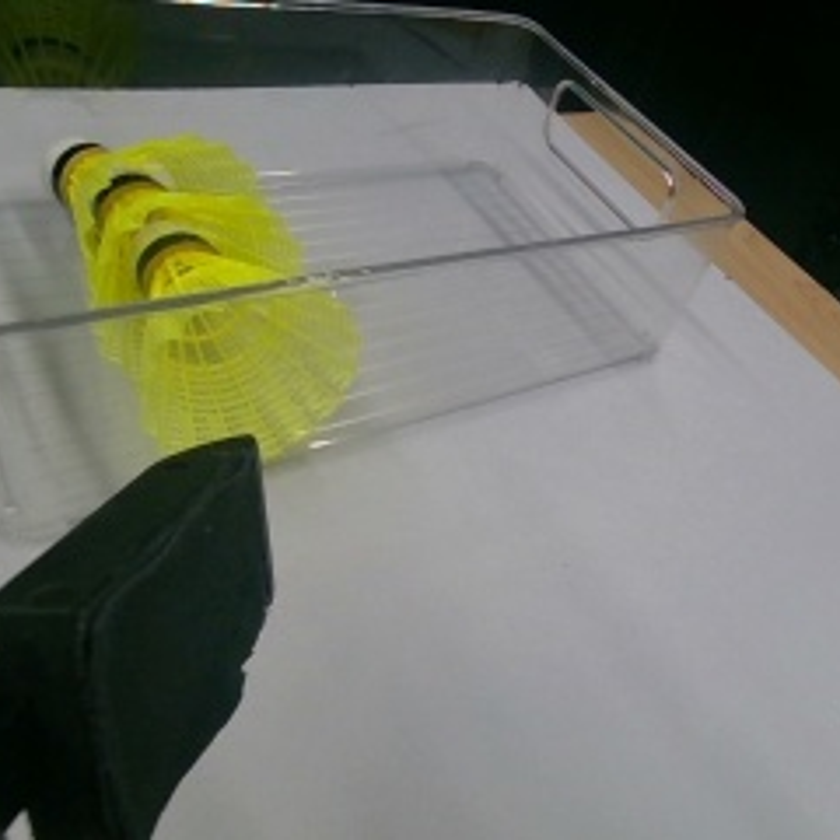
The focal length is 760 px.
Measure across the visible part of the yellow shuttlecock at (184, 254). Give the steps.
True size ≈ 10.8 cm
Opposite edges: (126, 148), (290, 445)
Size in the image = √((290 - 126)² + (445 - 148)²) = 339 px
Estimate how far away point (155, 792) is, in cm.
6.6
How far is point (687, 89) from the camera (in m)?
1.353
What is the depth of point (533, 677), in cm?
22.2
